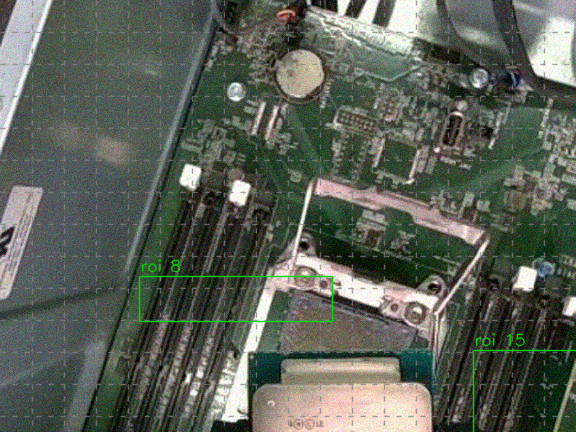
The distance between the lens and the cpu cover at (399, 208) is 0.262 m.
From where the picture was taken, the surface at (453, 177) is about 0.262 m away.
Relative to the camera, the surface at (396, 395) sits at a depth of 0.149 m.
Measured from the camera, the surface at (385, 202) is 0.258 m away.
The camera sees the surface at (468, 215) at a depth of 0.261 m.
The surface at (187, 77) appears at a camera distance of 0.262 m.
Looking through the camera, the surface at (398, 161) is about 0.263 m away.
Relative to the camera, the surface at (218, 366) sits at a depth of 0.265 m.
